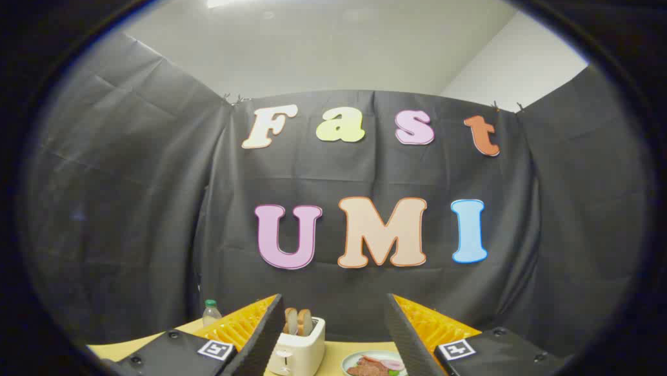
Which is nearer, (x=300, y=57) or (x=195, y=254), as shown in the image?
(x=195, y=254)

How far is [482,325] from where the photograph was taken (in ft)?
1.784

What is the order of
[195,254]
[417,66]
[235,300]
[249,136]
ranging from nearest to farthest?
1. [235,300]
2. [195,254]
3. [249,136]
4. [417,66]

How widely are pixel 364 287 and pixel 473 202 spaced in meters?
0.613

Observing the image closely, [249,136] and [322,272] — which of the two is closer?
[322,272]

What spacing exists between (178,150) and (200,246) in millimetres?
569

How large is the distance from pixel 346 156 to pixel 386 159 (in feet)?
0.564

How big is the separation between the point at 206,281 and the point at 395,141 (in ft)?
3.745

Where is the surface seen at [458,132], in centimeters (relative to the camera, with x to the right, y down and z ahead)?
(62.1, -34.2, 90.0)

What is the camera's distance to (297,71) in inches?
71.87

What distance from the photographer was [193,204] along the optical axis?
0.884 metres

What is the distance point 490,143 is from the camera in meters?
0.858

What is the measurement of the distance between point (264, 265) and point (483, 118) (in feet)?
4.653

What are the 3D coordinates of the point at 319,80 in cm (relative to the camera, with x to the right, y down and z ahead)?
(-14.4, -121.0, 181.0)

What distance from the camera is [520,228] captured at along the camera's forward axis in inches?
26.54

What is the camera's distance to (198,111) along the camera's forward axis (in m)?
0.981

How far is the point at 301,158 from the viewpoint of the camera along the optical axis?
0.950 metres

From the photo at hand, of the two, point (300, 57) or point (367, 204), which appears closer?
point (367, 204)

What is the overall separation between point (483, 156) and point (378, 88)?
4.610 ft

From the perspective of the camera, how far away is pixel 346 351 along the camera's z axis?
0.500m

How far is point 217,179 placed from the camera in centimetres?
95.9

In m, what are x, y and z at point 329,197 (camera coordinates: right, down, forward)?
(-0.017, 0.043, 0.863)

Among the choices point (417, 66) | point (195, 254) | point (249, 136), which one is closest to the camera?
point (195, 254)
